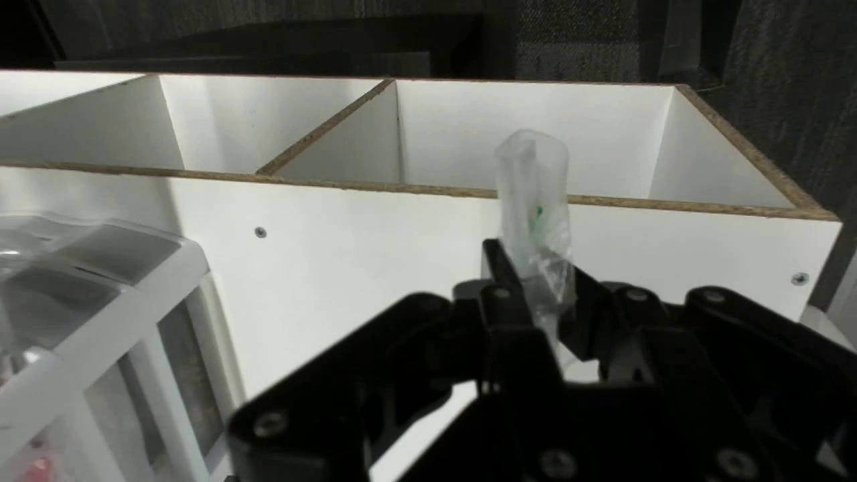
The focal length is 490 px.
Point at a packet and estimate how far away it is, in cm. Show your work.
Location: (533, 187)
Opposite edges: (501, 234), (570, 231)
Apparent size = √((570 − 501)² + (234 − 231)²) = 69 px
Actual size ≈ 2.3 cm
Depth = focal length × actual size ÷ apparent size = 490 × 2.3 ÷ 69 = 16.3 cm
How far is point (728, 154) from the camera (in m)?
0.350
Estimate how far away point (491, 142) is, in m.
0.562
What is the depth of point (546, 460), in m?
0.068
